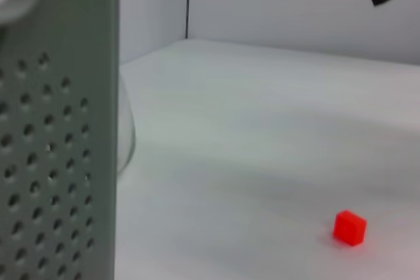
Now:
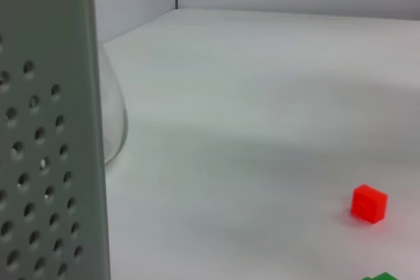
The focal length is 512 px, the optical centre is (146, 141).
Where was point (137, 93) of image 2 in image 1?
[144, 113]
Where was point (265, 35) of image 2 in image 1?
[269, 68]
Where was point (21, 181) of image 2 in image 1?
[51, 176]
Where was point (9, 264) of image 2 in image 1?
[35, 244]
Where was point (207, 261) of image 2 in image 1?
[199, 268]
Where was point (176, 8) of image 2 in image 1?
[186, 37]
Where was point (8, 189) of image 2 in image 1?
[40, 180]
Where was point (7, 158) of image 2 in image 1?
[43, 155]
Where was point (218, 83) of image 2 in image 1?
[221, 110]
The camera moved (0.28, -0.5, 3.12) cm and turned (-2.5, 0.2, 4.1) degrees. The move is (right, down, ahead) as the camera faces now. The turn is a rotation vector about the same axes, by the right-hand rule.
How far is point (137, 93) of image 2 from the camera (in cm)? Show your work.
Same point in image 1: (144, 113)
Lens distortion: small
Without the rotation = (144, 113) rotated by (2.5, -0.2, -4.1) degrees = (139, 91)
Shift in x = 139 - 137 = 2 px, too small to triangulate
Depth ≈ 49.1 cm
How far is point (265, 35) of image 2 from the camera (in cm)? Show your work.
Same point in image 1: (269, 68)
Lens distortion: small
Without the rotation = (269, 68) rotated by (2.5, -0.2, -4.1) degrees = (262, 37)
Shift in x = 262 - 265 = -3 px, too small to triangulate
Depth ≈ 64.5 cm
